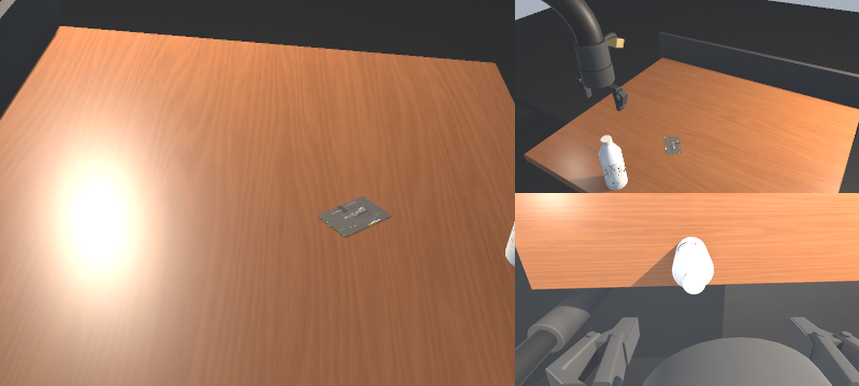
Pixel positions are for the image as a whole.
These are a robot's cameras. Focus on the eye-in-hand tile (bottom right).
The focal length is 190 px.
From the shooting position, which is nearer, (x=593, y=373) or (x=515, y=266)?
(x=515, y=266)

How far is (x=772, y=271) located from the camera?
0.433m

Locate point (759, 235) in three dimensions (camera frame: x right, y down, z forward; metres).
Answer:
(0.149, -0.111, 0.402)

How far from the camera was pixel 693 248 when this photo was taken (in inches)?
11.81

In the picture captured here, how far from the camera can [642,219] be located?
15.29 inches

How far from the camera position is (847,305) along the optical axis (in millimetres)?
1517

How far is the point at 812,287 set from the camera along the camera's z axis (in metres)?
1.452

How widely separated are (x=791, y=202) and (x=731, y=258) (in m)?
0.154

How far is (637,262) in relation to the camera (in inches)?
16.72

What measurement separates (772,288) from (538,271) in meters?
1.411

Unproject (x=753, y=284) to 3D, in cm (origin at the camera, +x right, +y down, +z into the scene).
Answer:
(49.2, -3.4, 144.5)

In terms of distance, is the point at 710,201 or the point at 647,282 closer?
the point at 710,201

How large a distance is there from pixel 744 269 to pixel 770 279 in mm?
66

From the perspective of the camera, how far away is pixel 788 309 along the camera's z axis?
1.530 metres

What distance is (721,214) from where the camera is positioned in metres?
0.385

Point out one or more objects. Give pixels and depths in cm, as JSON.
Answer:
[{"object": "bottle", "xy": [692, 265], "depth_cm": 27.0}]

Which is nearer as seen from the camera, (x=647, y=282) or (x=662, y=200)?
(x=662, y=200)

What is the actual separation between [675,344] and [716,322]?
40.0 centimetres
